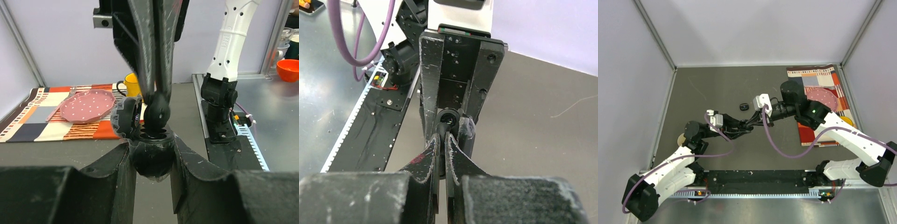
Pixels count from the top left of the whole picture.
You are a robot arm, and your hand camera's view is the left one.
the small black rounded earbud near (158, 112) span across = 14 mm
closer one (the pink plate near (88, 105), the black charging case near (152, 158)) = the black charging case
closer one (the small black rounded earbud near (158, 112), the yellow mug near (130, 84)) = the small black rounded earbud
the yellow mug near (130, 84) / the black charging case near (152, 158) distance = 553 mm
